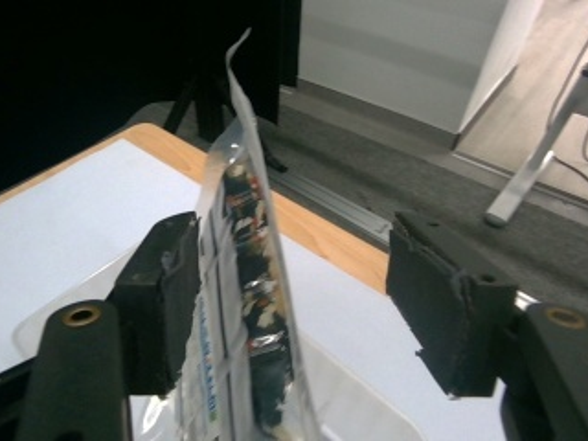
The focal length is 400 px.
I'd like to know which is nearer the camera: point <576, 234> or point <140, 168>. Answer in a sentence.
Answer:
Point <140, 168> is closest.
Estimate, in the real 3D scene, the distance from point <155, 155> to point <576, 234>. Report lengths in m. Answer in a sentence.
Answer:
I get 1.44 metres.
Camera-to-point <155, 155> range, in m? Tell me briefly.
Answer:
0.53 metres from the camera.
